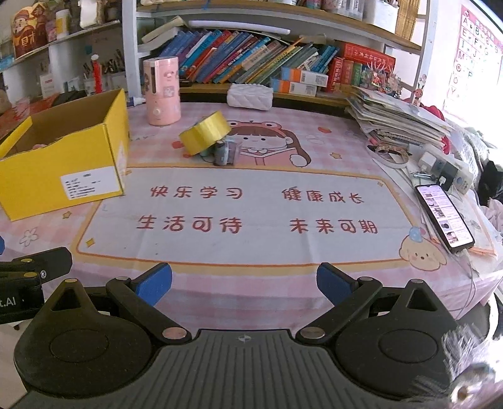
From the image, estimate how long the shiny yellow tape roll really is. -> That's around 8.4 cm.
I'm trying to figure out if the shiny yellow tape roll or the yellow cardboard box is closer to the camera. Which? -> The yellow cardboard box is closer.
